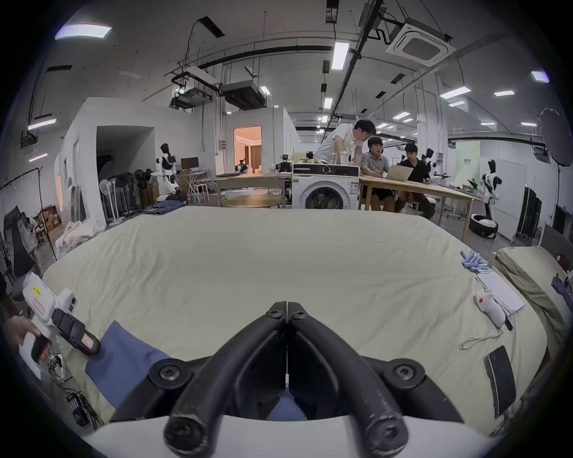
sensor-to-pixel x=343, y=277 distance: 39.0 cm.
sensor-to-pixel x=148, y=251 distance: 47.7 cm.
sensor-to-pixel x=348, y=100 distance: 654.1 cm.
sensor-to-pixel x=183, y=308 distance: 28.1 cm.
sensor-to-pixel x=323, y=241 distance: 58.1 cm.
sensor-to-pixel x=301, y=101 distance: 678.2 cm.
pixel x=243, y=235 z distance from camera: 62.9 cm.
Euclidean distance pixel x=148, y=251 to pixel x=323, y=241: 63.8 cm.
